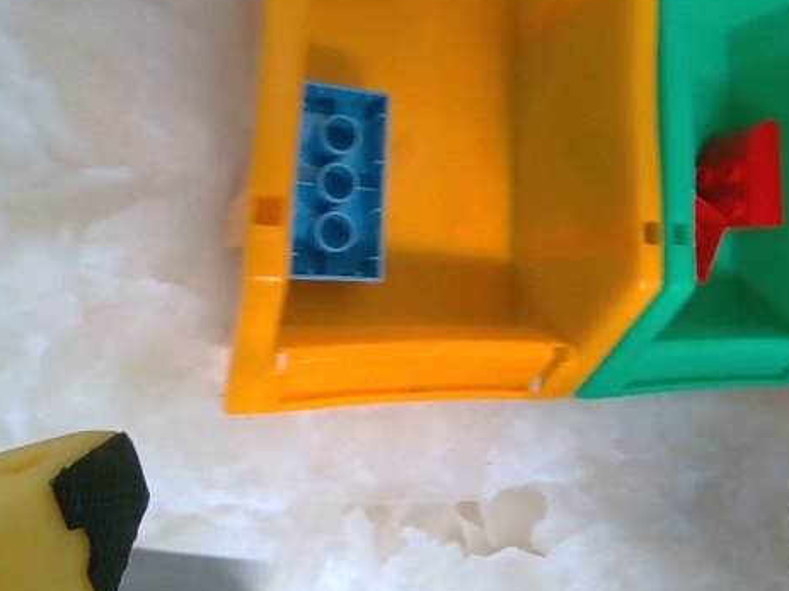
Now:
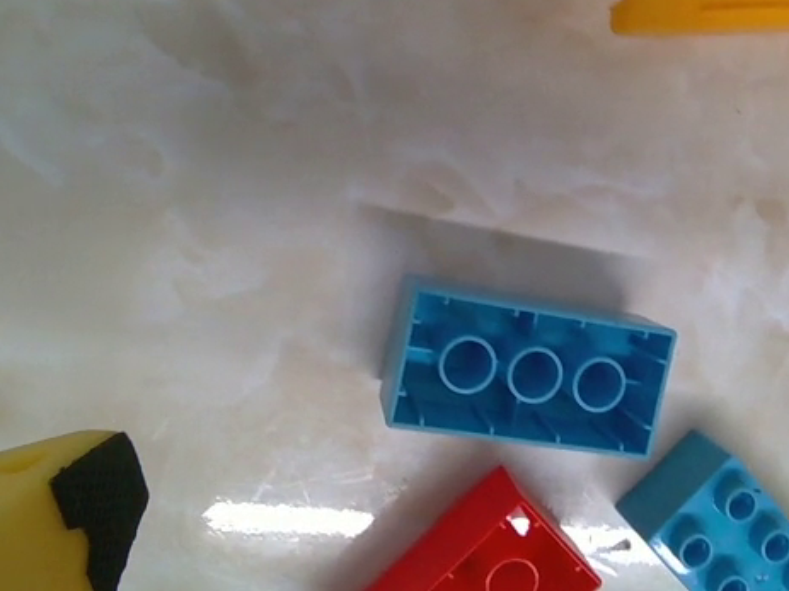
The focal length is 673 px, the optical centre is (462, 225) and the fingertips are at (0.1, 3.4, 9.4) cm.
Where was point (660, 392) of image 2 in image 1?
out of view
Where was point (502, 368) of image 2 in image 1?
out of view
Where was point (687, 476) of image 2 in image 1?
out of view
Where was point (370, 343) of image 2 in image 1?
out of view
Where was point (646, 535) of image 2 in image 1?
out of view
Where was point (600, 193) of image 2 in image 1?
[230, 510]
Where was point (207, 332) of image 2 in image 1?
out of view
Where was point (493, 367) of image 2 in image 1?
out of view
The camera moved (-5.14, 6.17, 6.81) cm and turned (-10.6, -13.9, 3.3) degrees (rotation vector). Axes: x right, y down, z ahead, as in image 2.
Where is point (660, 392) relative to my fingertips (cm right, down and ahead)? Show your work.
Same point in image 1: out of view, so can't triangulate
Estimated depth ≈ 15.8 cm
Right of the camera = (x − centre x) × depth / focal length = (660 − 462) × 15.8 / 673 = 4.6 cm
Down from the camera = (y − centre y) × depth / focal length = (392 − 225) × 15.8 / 673 = 3.9 cm
From the fingertips = (right, down, depth) − fingertips = (4.6, 3.9, 15.8) − (0.1, 3.4, 9.4) = (4.5, 0.5, 6.4) cm
If I closed now, would that point be between the fingertips? no
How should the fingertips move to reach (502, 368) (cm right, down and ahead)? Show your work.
Same point in image 1: out of view, so can't triangulate
Estimated depth ≈ 15.3 cm
Right of the camera = (x − centre x) × depth / focal length = (502 − 462) × 15.3 / 673 = 0.9 cm
Down from the camera = (y − centre y) × depth / focal length = (368 − 225) × 15.3 / 673 = 3.3 cm
From the fingertips = (right, down, depth) − fingertips = (0.9, 3.3, 15.3) − (0.1, 3.4, 9.4) = (0.8, -0.1, 5.9) cm
If I closed now, would that point be between the fingertips? no
